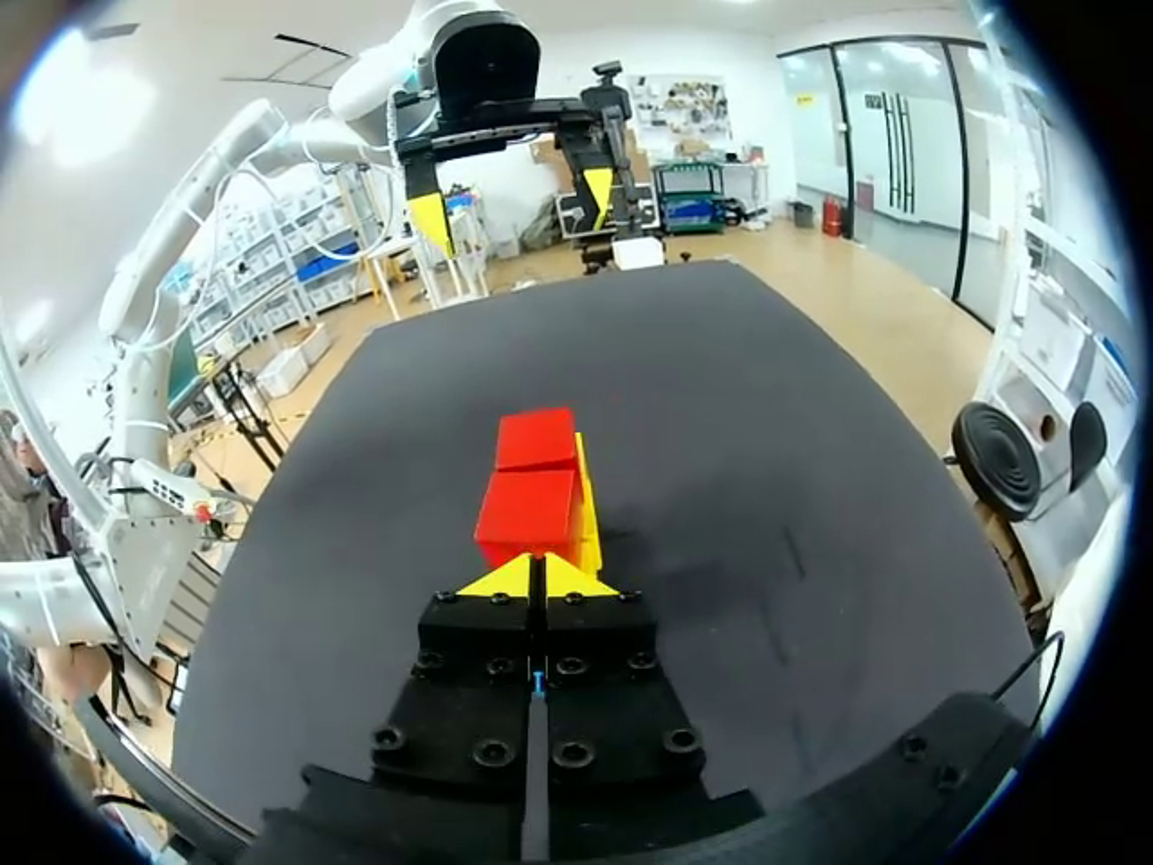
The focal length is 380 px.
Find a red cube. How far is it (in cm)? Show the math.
Location: (534, 440)
Endpoints: (498, 439), (573, 439)
Size in the image = 573 - 498 = 75 px
Real size ≈ 3.0 cm
Distance from the camera = focal length * real size / size in the image = 380 * 3.0 / 75 = 15.2 cm
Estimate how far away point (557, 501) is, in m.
0.120
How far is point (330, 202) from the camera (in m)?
3.135
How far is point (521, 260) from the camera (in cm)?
355.1
